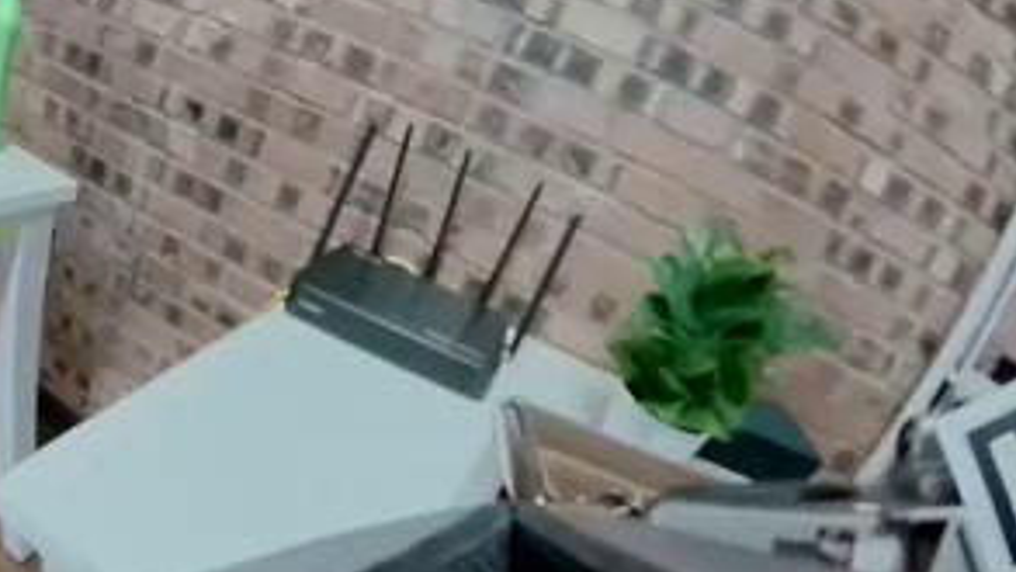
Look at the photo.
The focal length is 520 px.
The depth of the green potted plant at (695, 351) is 446 mm.
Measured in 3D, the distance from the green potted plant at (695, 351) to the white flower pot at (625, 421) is 101 mm.
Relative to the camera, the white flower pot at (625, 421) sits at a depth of 490 mm.
